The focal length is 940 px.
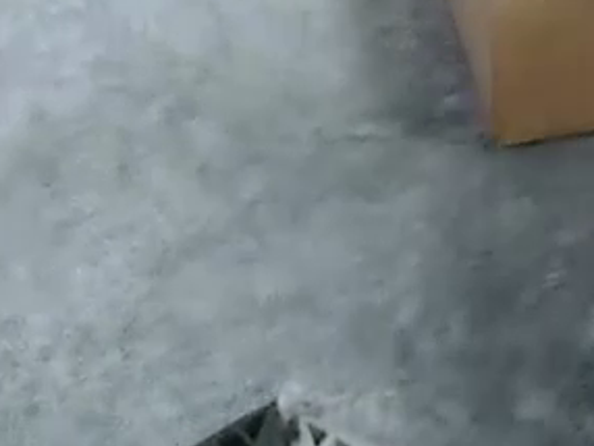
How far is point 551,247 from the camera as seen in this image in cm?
23.4

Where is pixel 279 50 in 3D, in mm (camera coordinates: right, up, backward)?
(-6, 57, -313)

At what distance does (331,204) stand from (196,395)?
67 millimetres

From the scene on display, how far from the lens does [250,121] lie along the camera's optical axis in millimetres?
292

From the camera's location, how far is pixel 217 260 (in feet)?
0.840

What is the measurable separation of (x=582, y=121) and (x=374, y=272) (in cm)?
7.1

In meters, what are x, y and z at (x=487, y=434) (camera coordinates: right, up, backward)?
(0.042, -0.047, -0.204)

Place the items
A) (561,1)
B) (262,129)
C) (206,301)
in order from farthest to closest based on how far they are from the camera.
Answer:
(262,129), (206,301), (561,1)

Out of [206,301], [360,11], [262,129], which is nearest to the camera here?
[206,301]

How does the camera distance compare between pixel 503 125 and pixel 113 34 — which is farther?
pixel 113 34

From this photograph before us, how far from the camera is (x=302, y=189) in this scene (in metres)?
0.267

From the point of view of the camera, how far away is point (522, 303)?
22.5 cm

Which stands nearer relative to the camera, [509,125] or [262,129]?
[509,125]

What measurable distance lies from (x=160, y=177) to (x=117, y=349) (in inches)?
2.43

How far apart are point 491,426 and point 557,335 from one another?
1.14 inches

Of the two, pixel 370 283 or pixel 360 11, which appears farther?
pixel 360 11

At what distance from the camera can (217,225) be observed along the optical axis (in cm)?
26.5

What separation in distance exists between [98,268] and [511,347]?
0.117m

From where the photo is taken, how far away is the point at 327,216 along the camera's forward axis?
0.258 meters

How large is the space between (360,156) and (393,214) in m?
0.026

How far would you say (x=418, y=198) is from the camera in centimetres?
25.5

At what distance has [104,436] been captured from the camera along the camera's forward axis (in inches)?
8.88

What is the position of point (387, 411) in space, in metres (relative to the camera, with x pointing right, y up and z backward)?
(0.021, -0.044, -0.213)
